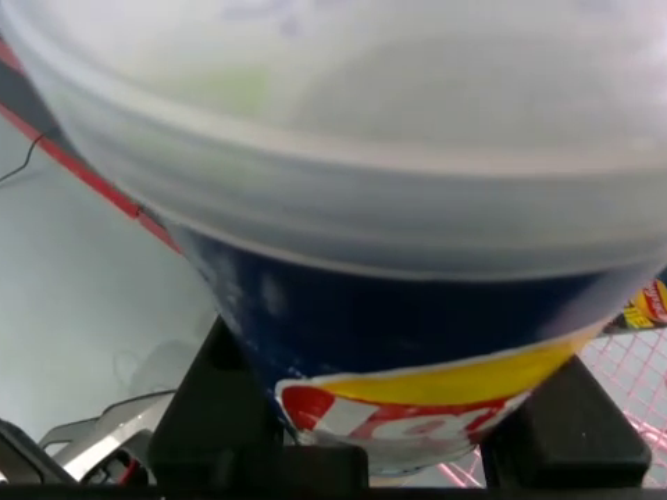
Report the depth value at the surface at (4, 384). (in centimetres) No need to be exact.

The surface at (4, 384) lies at roughly 118 cm from the camera.

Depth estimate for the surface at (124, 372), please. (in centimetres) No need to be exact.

Relative to the camera, the surface at (124, 372) sits at a depth of 118 cm.

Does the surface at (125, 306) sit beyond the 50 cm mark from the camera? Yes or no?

yes

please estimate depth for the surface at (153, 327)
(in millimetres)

The surface at (153, 327) has a depth from the camera of 1212 mm.

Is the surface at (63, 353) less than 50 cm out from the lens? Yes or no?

no

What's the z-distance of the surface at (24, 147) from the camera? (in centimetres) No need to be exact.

The surface at (24, 147) appears at a camera distance of 147 cm.

